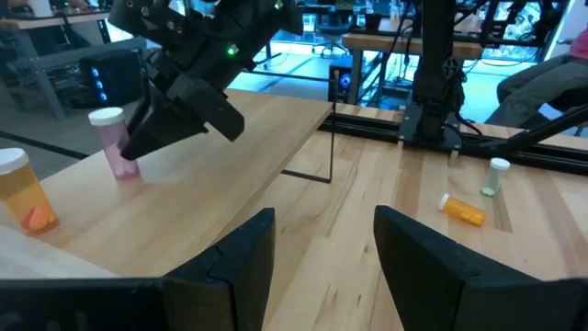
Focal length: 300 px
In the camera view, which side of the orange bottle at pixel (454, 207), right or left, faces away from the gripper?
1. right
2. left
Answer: 1
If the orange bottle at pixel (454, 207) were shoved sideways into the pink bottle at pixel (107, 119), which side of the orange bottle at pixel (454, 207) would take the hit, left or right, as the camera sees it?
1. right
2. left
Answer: 2
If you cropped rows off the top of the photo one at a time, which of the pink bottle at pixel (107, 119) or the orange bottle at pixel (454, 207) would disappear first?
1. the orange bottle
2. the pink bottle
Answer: 2
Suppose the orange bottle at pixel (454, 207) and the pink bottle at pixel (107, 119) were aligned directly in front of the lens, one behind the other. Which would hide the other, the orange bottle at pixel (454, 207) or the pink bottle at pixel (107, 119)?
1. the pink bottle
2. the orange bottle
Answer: 1
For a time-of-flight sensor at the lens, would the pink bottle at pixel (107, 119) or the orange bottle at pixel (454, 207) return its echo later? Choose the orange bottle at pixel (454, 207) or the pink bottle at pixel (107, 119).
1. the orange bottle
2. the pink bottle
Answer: 1
